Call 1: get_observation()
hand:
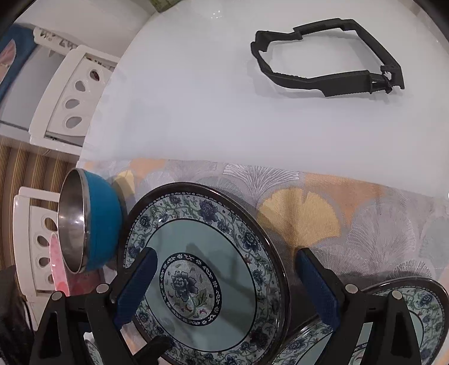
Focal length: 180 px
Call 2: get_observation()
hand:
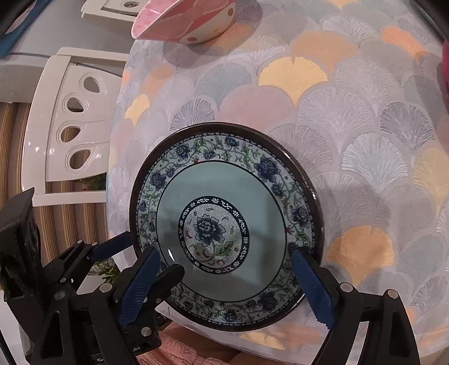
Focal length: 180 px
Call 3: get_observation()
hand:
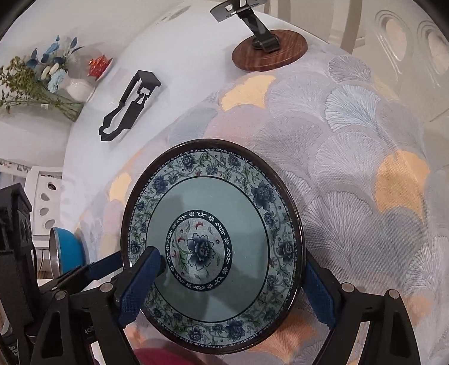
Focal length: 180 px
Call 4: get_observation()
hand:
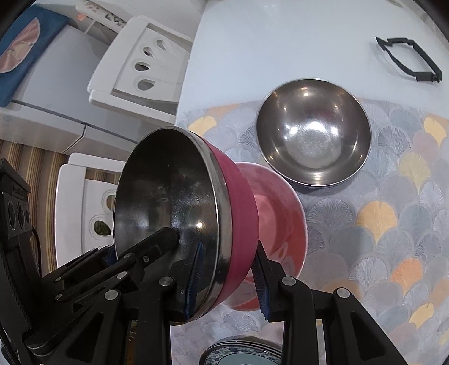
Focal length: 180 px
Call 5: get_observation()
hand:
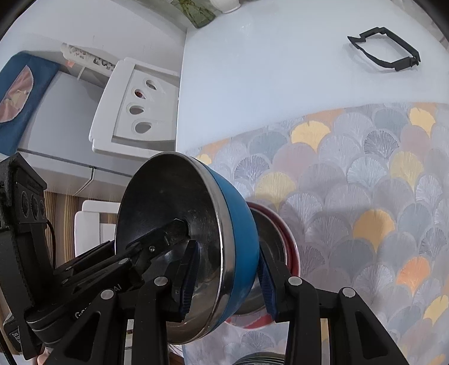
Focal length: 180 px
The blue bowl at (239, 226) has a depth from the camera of 0.098 m.
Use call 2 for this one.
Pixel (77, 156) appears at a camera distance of 0.292 m.
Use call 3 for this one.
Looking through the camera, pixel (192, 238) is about 0.144 m away.
